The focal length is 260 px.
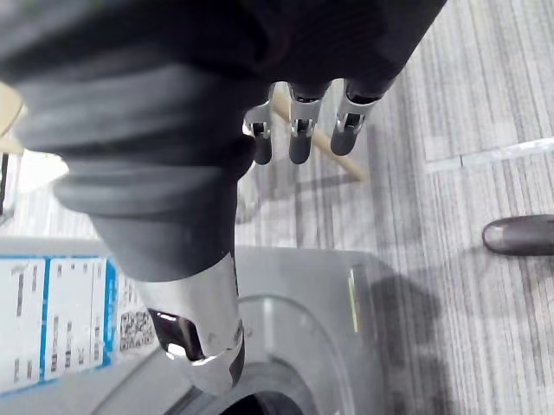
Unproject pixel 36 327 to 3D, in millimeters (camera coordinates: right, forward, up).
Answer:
(-111, 122, -52)

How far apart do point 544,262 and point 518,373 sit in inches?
7.66

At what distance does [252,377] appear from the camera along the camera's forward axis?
23.2 cm

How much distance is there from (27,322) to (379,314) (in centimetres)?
58.7

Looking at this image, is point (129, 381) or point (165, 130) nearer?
point (165, 130)

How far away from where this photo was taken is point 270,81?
60mm

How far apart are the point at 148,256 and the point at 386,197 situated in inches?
23.87

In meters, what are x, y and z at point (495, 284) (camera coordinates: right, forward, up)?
(0.406, 0.466, -0.120)

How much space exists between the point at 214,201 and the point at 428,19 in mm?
70

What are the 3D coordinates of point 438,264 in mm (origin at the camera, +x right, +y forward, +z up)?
(336, 520, -93)

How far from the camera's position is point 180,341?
0.087 m

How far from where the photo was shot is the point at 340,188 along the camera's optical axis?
65.2cm

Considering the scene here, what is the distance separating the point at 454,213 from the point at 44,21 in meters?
0.627

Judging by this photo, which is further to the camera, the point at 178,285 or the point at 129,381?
the point at 129,381

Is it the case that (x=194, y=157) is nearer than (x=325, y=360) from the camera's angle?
Yes

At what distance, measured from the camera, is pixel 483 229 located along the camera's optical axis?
0.489m

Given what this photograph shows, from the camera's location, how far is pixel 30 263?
5.19 inches

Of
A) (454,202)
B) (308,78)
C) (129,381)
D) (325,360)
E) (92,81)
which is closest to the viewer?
(92,81)

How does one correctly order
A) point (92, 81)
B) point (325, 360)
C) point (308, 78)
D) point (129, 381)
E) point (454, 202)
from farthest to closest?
point (454, 202) → point (325, 360) → point (129, 381) → point (308, 78) → point (92, 81)

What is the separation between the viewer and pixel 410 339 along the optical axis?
525 millimetres

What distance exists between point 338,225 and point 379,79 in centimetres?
58.4

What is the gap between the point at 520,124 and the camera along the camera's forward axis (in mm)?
480

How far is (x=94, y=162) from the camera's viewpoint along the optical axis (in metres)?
0.052
